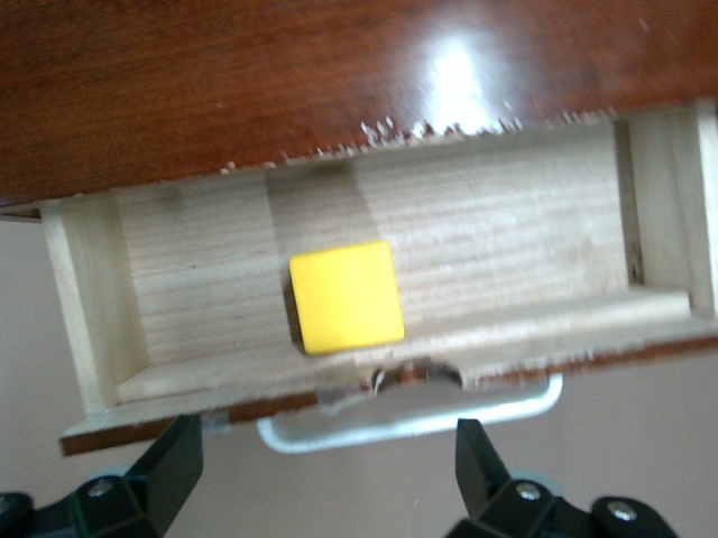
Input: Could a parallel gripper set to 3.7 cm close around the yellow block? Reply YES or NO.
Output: NO
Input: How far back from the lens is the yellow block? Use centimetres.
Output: 21.0 cm
